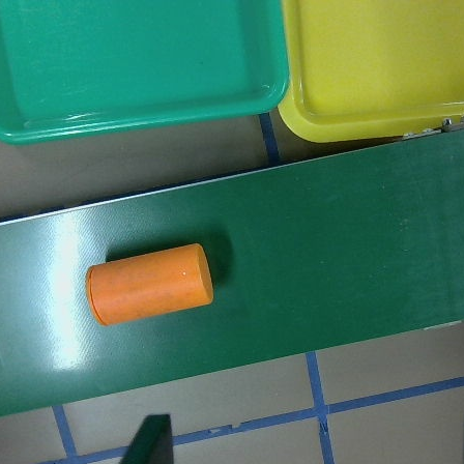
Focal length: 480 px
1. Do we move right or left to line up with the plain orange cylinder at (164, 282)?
Left
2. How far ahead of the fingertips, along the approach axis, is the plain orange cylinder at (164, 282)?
0.179 m
